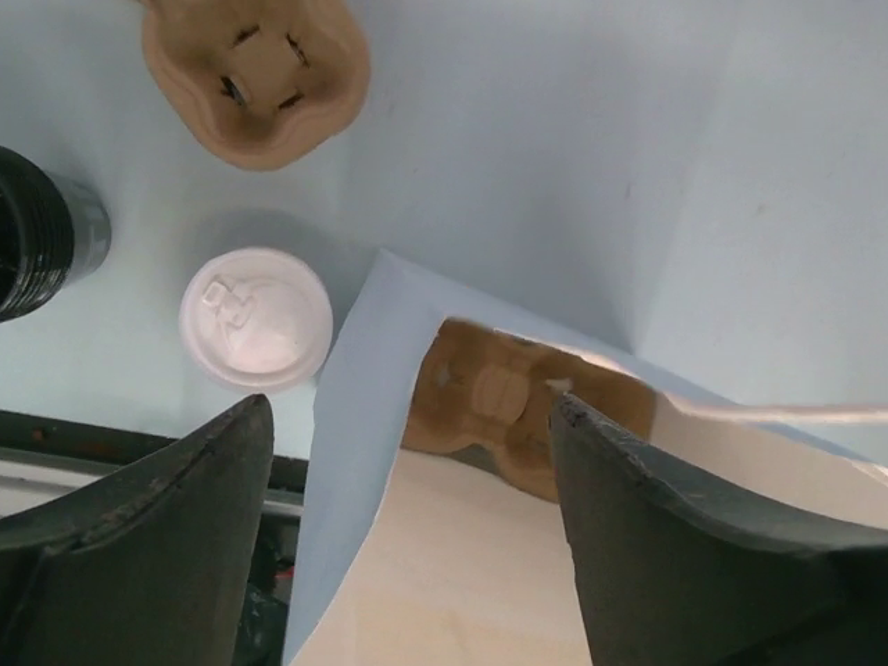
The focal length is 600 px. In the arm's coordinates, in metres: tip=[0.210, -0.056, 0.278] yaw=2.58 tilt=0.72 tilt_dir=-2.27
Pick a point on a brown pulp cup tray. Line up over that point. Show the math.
Brown pulp cup tray: at (255, 61)
Where the gripper would land: (366, 296)
Gap right in the picture ≈ -0.064 m
Gap up in the picture ≈ 0.145 m
Picture right, in the arm's axes = (cos(yaw), sin(yaw)) = (cos(2.58), sin(2.58)) = (-0.846, 0.533)
Picture up, in the arm's axes = (-sin(yaw), cos(yaw)) = (-0.533, -0.846)
Move = gap right · picture right + gap up · picture up = -0.064 · (-0.846, 0.533) + 0.145 · (-0.533, -0.846) = (-0.023, -0.157) m
Target = tip + move = (0.210, -0.056) + (-0.023, -0.157) = (0.187, -0.213) m
Distance to move = √((-0.023)² + (-0.157)²) = 0.159 m
Lined up before the move (within 0.02 m)? 0.159 ≥ 0.02, so no
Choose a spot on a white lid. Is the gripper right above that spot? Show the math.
White lid: at (255, 305)
Where the gripper would land: (366, 296)
Gap right in the picture ≈ -0.071 m
Gap up in the picture ≈ -0.001 m
Picture right, in the arm's axes = (cos(yaw), sin(yaw)) = (cos(2.58), sin(2.58)) = (-0.846, 0.533)
Picture up, in the arm's axes = (-sin(yaw), cos(yaw)) = (-0.533, -0.846)
Move = gap right · picture right + gap up · picture up = -0.071 · (-0.846, 0.533) + (-0.001) · (-0.533, -0.846) = (0.061, -0.037) m
Target = tip + move = (0.210, -0.056) + (0.061, -0.037) = (0.271, -0.093) m
Distance to move = √(0.061² + (-0.037)²) = 0.071 m
Lined up (within 0.02 m)? 0.071 ≥ 0.02, so no
